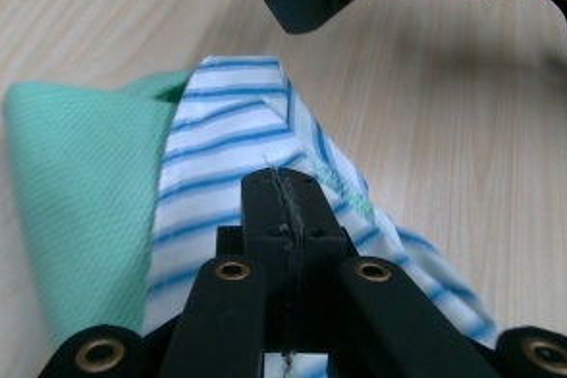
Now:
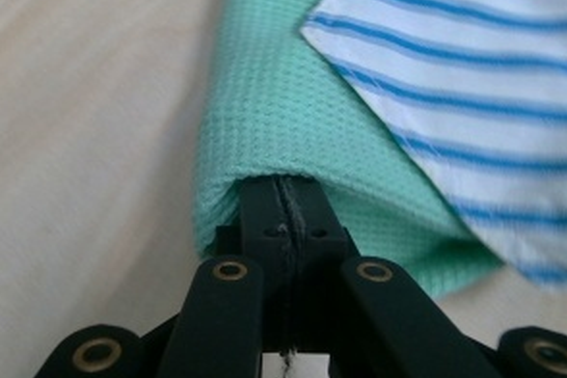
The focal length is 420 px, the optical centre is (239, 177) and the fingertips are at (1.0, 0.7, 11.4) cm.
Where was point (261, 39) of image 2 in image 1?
[76, 304]
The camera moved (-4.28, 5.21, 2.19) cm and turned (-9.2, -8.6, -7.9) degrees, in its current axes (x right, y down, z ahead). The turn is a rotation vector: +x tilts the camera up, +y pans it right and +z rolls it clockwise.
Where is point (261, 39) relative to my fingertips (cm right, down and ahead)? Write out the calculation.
Match in image 1: (76, 304)
Lens distortion: small
With the camera's turn undone = (76, 304) rotated by (9.2, 8.6, 7.9) degrees = (139, 212)
Parallax in y = 212 - 39 = 173 px
Pixels from centre = 212 - 177 = 35 px
Depth = (focal length × move down - pixels from centre × move ahead) / parallax = (420 × 5.21 - 35 × 2.19) / 173 = (2188.2 - 76.65) / 173 = 2111.55 / 173 = 12.2 cm
Right of the camera = (x - centre x) × depth / focal length = (261 - 239) × 12.2 / 420 = 0.6 cm
Down from the camera = (y - centre y) × depth / focal length = (39 - 177) × 12.2 / 420 = -4.0 cm
From the fingertips = (right, down, depth) - fingertips = (0.6, -4.0, 12.2) - (1.0, 0.7, 11.4) = (-0.4, -4.7, 0.8) cm
Between the fingers? no
